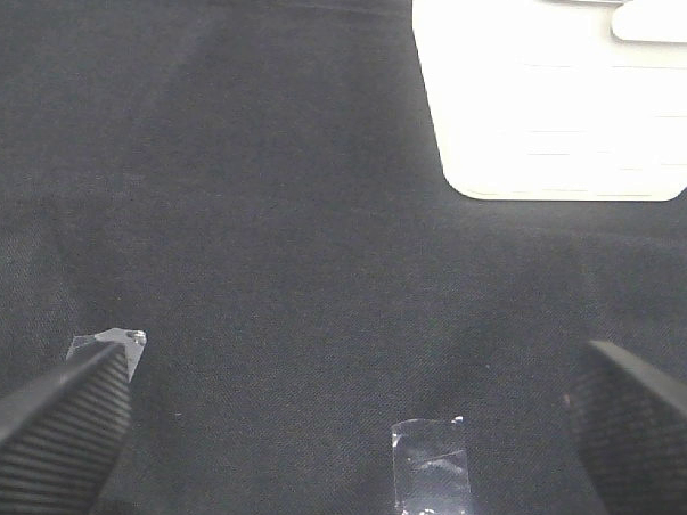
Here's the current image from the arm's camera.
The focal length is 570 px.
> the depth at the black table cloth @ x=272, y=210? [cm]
42.3 cm.
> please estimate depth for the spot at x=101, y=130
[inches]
17.9 in.
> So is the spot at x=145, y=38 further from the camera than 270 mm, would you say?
Yep.
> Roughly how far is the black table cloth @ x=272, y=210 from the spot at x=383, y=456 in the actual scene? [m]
0.190 m.
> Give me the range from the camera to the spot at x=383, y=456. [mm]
334 mm.
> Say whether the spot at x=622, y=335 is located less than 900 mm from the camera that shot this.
Yep.
